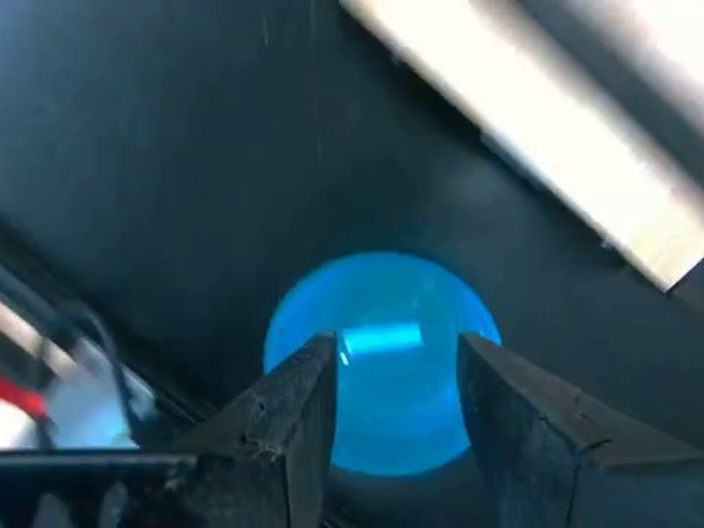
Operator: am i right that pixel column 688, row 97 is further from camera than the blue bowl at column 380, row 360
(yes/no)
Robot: no
